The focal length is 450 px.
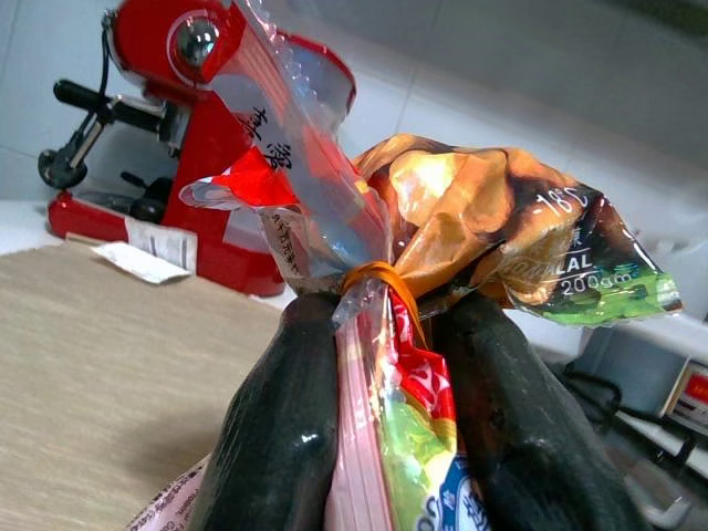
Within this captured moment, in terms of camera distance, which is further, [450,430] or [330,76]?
[330,76]

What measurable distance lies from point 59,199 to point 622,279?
1.670ft

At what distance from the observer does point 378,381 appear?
0.062m

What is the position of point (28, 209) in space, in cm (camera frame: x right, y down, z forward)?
(-38.0, -5.9, 51.5)

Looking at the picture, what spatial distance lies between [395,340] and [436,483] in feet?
0.067

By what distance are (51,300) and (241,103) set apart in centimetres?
28.3

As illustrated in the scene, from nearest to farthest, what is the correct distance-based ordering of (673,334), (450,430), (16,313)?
1. (450,430)
2. (16,313)
3. (673,334)

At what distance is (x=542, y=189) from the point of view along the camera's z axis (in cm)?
8.9

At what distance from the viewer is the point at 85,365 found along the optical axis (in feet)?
0.740

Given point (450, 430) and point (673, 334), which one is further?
point (673, 334)

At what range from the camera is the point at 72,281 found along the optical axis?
331 millimetres

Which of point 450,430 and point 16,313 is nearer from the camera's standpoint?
point 450,430

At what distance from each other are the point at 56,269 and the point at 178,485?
0.342 meters

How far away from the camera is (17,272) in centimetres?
31.2

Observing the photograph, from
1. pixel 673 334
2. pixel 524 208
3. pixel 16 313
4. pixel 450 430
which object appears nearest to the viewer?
pixel 450 430

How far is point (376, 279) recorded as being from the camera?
0.245 feet

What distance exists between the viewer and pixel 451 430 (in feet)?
0.202

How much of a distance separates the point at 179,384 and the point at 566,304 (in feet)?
0.691

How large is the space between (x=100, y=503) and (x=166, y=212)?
348mm

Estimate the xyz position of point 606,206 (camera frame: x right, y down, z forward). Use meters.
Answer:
(0.052, -0.011, 0.092)

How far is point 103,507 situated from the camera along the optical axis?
146mm

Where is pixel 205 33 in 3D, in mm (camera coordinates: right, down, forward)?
(-143, -217, 425)

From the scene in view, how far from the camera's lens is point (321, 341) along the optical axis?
6.9 centimetres
